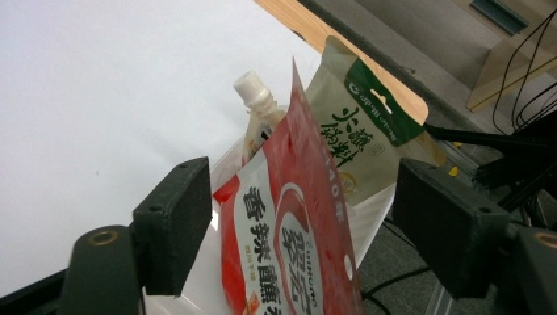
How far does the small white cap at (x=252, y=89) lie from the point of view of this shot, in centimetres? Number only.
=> 17.7
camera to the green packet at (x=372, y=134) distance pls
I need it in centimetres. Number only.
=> 25.2
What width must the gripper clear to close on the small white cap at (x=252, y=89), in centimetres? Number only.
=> 2.0
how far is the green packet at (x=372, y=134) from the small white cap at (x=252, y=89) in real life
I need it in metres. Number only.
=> 0.127
